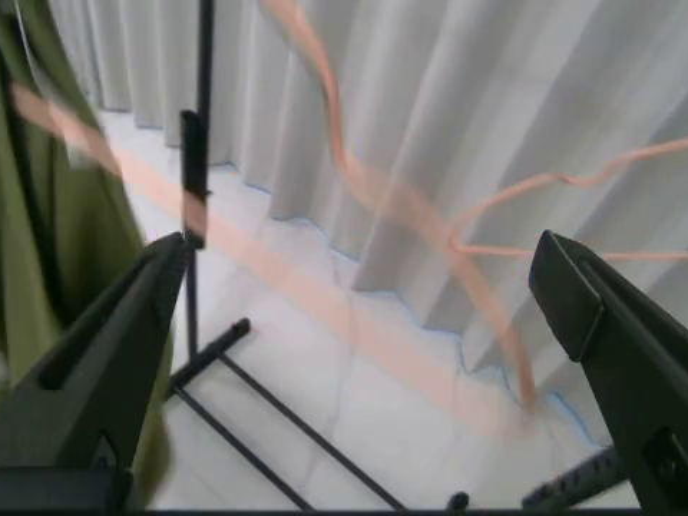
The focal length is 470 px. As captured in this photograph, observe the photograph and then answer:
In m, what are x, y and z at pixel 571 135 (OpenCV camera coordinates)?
(0.462, -0.251, 0.955)

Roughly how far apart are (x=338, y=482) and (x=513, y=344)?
1.933 ft

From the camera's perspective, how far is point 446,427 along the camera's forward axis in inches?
47.91

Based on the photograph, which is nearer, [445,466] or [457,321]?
[445,466]

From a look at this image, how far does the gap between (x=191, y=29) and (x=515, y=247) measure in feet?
3.675

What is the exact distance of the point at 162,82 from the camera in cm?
154.6

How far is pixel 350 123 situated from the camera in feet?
4.163

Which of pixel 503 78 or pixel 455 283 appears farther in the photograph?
pixel 455 283

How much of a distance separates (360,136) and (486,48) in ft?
1.329

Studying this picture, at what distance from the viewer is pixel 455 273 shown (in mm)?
1266

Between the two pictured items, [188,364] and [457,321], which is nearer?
[188,364]

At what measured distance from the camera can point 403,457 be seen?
3.729ft

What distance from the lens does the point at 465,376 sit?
1.344 metres

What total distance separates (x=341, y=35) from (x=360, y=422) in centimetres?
97.4

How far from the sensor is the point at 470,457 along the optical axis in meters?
1.177

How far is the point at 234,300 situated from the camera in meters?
1.343

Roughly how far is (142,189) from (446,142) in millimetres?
1040

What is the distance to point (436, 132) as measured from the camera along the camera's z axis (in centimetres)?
110.6

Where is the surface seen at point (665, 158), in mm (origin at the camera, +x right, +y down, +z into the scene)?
(591, -184, 865)

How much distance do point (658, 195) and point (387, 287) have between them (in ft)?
2.549

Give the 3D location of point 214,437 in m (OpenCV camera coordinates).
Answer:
(-0.306, 0.423, 1.072)
